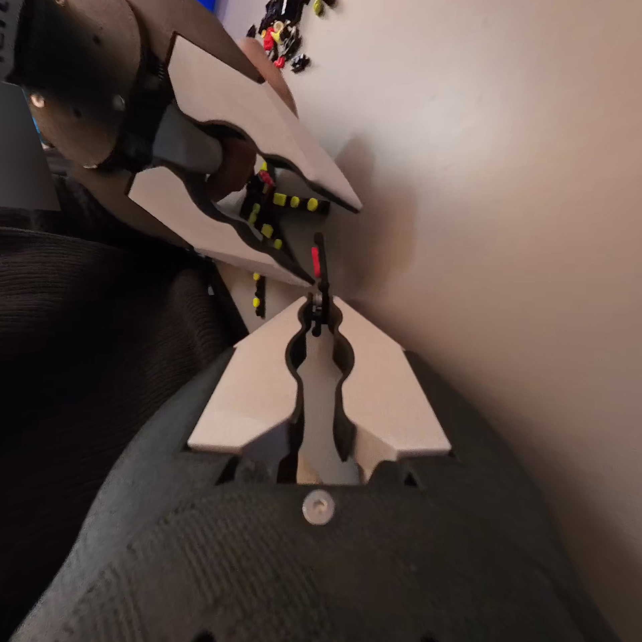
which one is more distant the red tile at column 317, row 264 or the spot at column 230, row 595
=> It would be the red tile at column 317, row 264.
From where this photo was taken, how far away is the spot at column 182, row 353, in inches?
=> About 10in.
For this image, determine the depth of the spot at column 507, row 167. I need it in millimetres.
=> It's roughly 96mm from the lens.
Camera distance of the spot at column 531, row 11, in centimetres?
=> Its depth is about 9cm.
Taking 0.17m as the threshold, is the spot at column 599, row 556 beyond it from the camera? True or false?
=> False
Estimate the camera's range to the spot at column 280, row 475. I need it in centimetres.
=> Close to 22cm.
